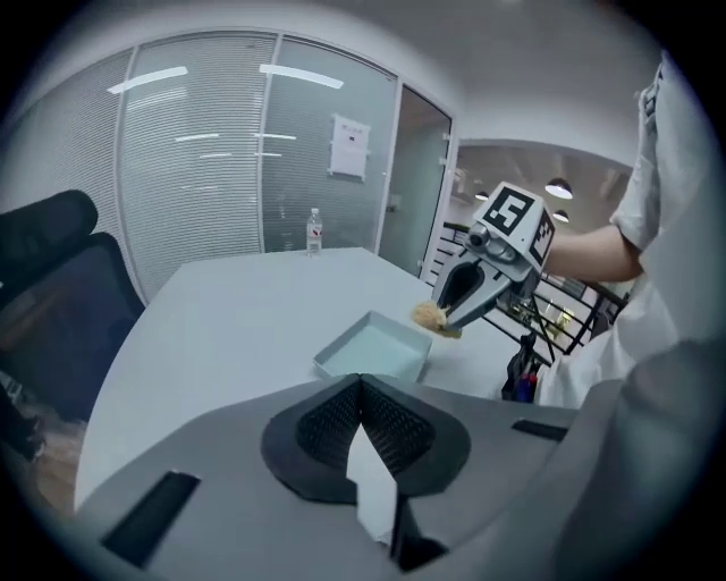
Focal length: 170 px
- Looking at this photo, what's the depth of the spot at (398, 168)?
- 65.2 inches
- Looking at this photo, what's the depth of the scrubber at (431, 318)?
- 7.7 inches
- Looking at this photo, what's the depth of the pan at (373, 352)?
- 12.0 inches
- Looking at this photo, what's the depth of the spot at (230, 295)?
- 15.8 inches
- Looking at this photo, what's the depth of the spot at (494, 320)?
- 16.6 inches
